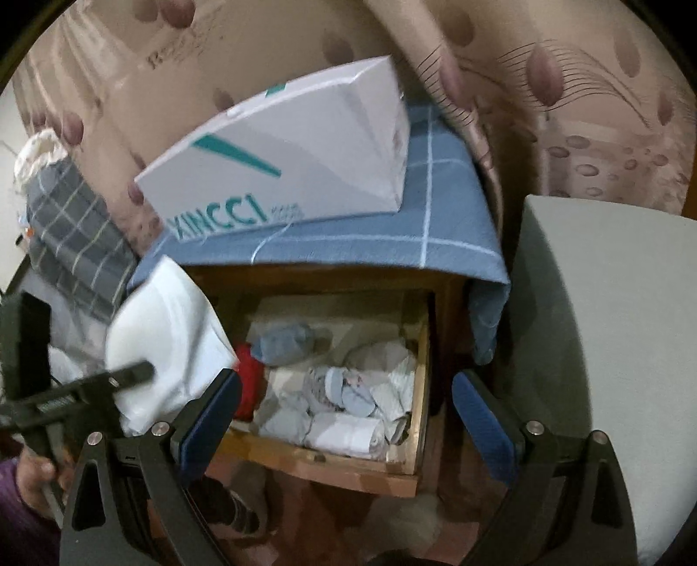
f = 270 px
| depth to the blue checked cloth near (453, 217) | 18.3 cm |
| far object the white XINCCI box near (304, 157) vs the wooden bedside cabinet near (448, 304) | The wooden bedside cabinet |
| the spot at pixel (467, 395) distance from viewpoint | 9.6 cm |
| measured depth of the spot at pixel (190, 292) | 19.2 cm |
